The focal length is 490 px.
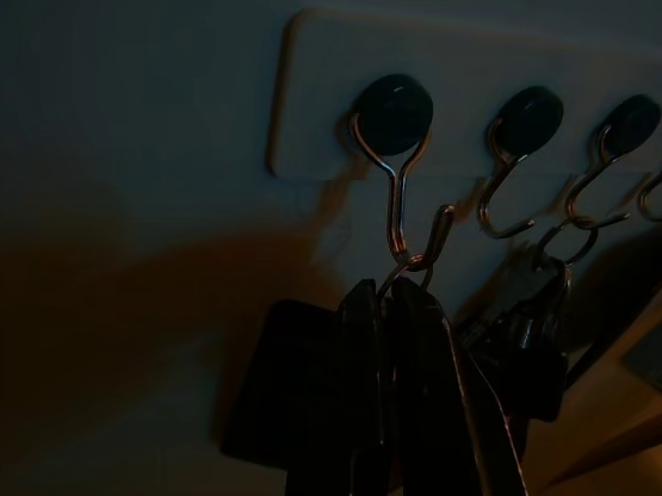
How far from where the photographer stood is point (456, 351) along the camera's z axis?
0.270 ft

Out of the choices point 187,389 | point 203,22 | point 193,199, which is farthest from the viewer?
point 187,389

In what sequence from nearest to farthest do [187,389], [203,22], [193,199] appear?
[203,22], [193,199], [187,389]

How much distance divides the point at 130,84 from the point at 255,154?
2.9cm

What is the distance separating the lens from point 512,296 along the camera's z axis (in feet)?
0.665

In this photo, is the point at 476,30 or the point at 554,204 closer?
the point at 476,30

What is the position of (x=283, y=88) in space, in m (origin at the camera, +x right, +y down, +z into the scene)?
(-0.010, -0.032, 0.100)

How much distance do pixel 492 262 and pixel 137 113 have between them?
5.55 inches

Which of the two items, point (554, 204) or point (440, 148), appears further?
point (554, 204)

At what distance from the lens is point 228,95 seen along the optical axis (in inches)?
3.85

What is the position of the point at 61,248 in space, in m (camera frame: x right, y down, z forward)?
(-0.058, 0.000, 0.108)

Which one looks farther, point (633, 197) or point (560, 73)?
point (633, 197)

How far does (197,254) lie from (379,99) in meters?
0.058

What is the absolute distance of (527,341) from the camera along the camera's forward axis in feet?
0.628

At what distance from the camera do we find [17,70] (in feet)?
0.271

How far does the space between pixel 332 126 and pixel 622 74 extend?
91 mm

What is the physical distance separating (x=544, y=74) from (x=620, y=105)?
40 mm

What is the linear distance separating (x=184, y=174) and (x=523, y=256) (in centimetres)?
14.3

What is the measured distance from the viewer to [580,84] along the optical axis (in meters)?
0.132

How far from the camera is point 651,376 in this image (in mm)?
360

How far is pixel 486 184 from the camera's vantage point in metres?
0.148

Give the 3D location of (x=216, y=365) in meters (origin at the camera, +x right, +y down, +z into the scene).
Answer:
(-0.036, 0.037, 0.158)

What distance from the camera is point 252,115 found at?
0.336 ft
